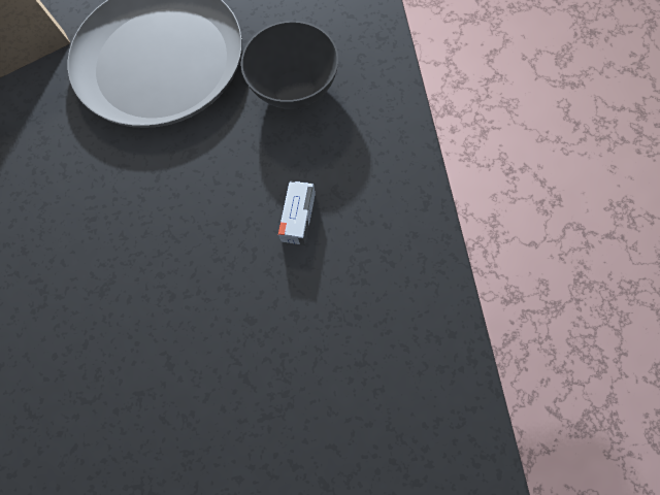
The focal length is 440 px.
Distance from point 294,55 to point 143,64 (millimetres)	170 millimetres
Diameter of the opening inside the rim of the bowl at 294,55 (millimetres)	93 millimetres
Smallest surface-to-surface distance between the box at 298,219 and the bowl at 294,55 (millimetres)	74 millimetres
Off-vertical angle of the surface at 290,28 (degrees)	12°
